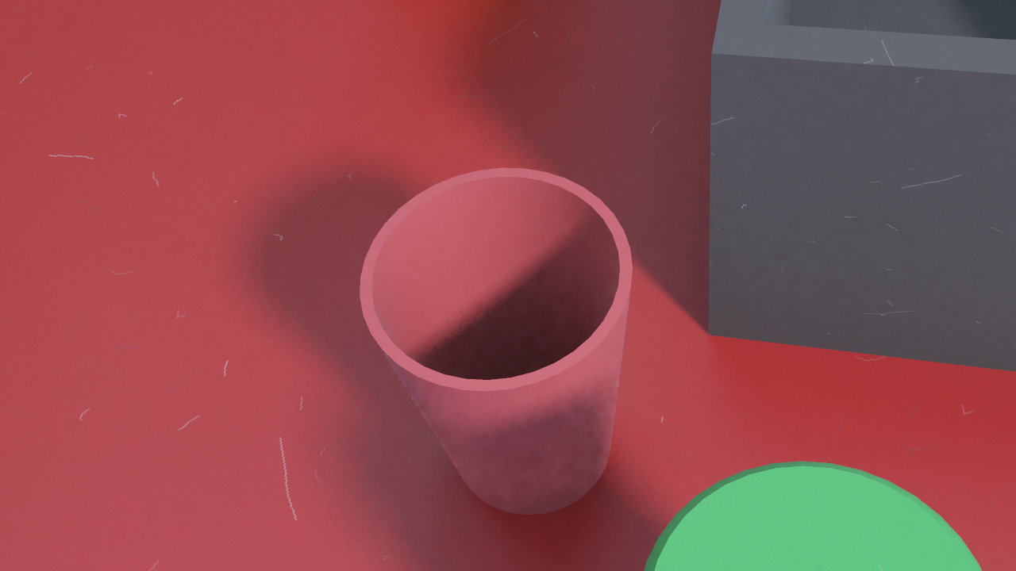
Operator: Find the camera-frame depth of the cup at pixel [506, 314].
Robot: 363 mm
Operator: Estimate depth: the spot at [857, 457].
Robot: 361 mm
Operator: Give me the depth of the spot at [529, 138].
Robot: 447 mm
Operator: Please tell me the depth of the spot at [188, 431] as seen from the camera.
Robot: 394 mm
